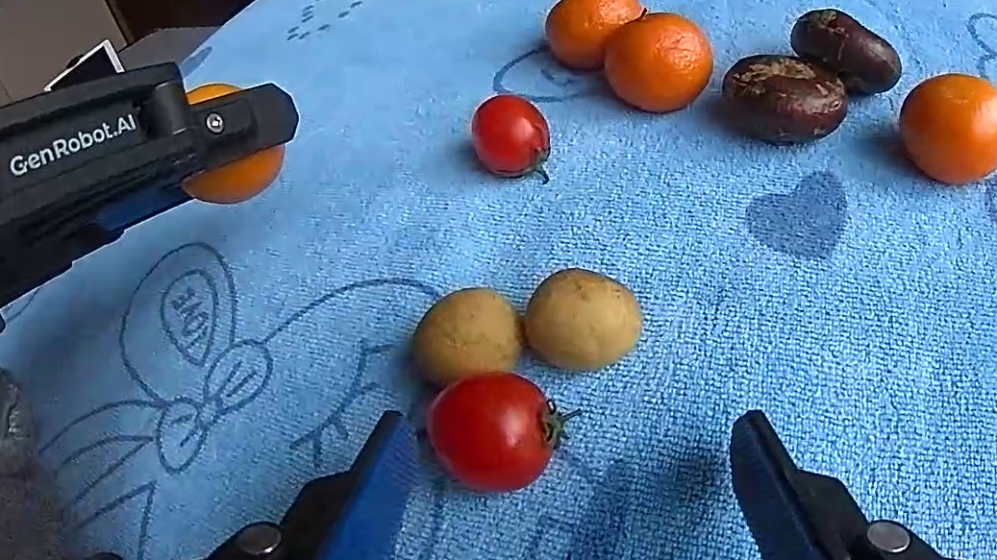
Can you tell how far the blue cloth @ 988,352 is from the camera? No need to be exact. Answer: 126 millimetres
I'm about to grab the tomato @ 491,429. How wide is it? No need to be exact. Answer: 28 millimetres
Along the viewing direction, how far away is the orange @ 957,121? No need to be exact. Answer: 147 millimetres
Measure the orange @ 957,121 to the blue cloth @ 988,352, straight line. No need to be exact. Answer: 70 millimetres
